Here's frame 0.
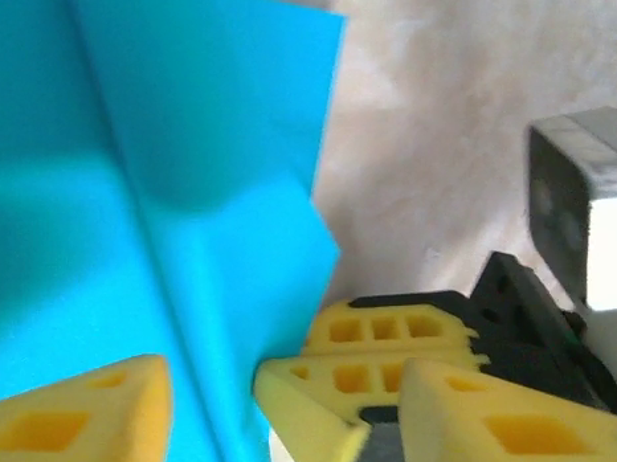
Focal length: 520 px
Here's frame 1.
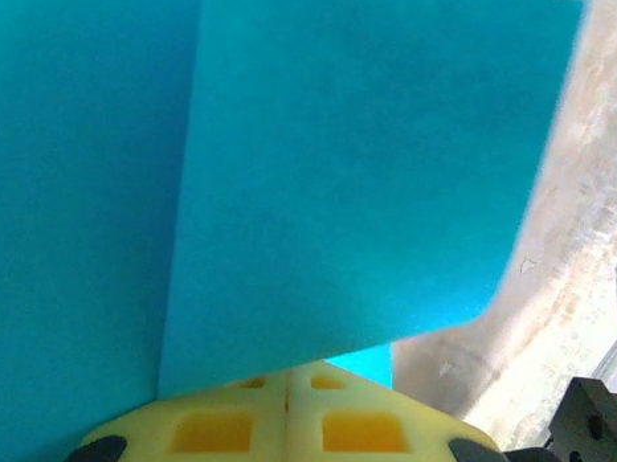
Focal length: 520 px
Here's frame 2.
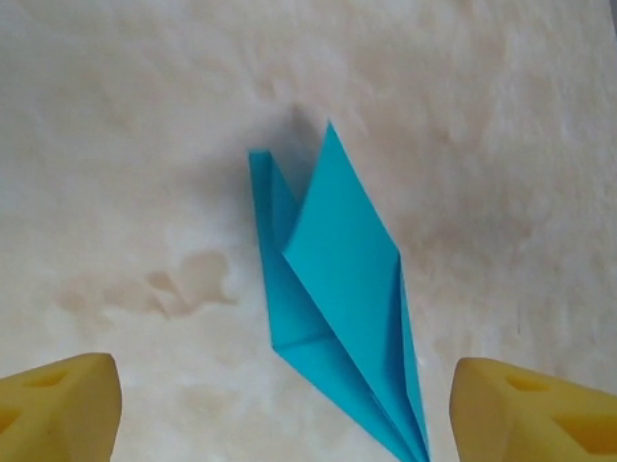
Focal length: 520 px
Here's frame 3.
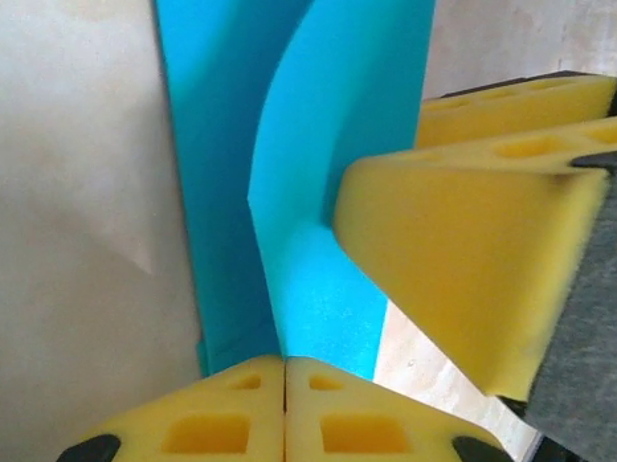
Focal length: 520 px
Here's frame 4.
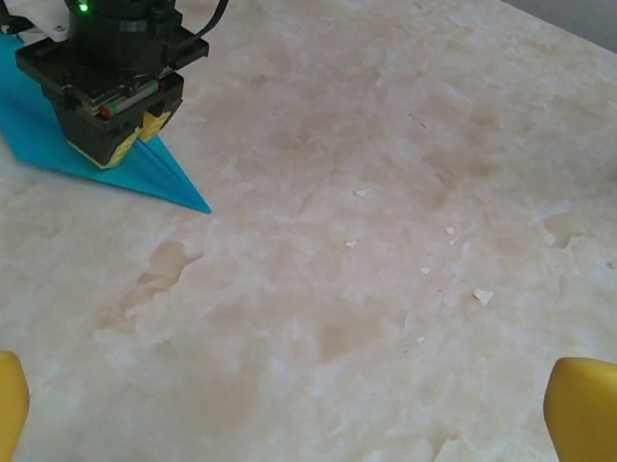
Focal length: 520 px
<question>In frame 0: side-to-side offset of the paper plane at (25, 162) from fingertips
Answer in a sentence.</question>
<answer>Lining my fingers up with the paper plane at (25, 162) takes a sideways move of 46 millimetres left.</answer>
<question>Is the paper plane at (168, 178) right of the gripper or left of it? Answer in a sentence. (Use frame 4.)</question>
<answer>The paper plane at (168, 178) is positioned to the gripper's left.</answer>
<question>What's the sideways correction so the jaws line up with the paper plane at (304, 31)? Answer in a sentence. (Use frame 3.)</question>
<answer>For the fingers to line up with the paper plane at (304, 31), the hand should shift 3 millimetres right.</answer>
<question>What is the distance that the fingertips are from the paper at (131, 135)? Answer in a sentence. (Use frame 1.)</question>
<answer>Measured from the fingertips, the paper at (131, 135) is 57 millimetres away.</answer>
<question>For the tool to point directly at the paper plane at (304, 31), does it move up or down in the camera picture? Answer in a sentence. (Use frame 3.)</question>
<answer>To aim directly at the paper plane at (304, 31), the end effector must shift, in its own camera frame, up.</answer>
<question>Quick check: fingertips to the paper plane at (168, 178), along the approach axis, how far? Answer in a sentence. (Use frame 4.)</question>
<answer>The remaining forward travel before the fingers are even with the paper plane at (168, 178) is 263 millimetres.</answer>
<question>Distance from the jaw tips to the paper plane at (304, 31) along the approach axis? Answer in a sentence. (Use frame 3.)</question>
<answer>The paper plane at (304, 31) lies ahead of the gripper tips, along the gripper axis, by 15 millimetres.</answer>
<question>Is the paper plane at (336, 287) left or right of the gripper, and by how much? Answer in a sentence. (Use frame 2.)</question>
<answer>Measured sideways from the fingers, the position of the paper plane at (336, 287) is 23 millimetres right.</answer>
